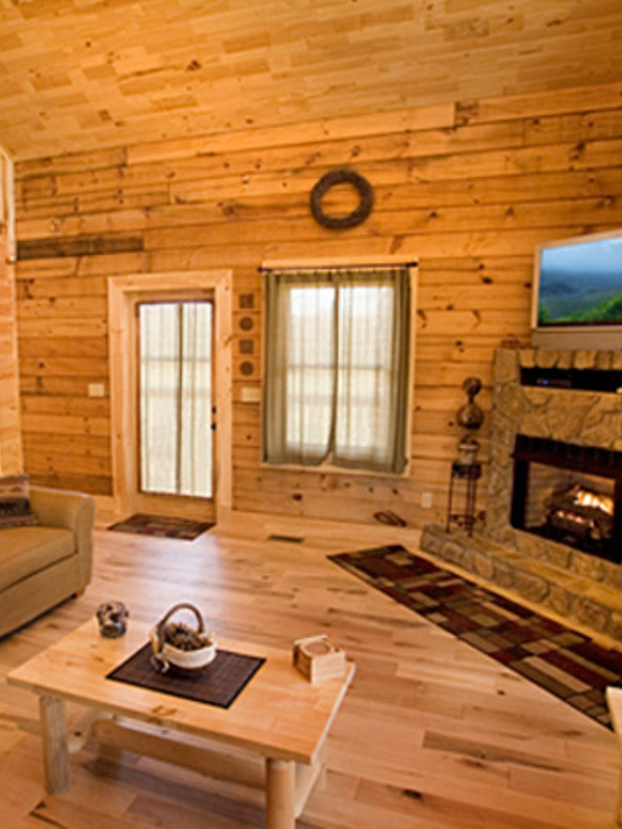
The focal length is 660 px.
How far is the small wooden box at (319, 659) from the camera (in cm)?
239.3
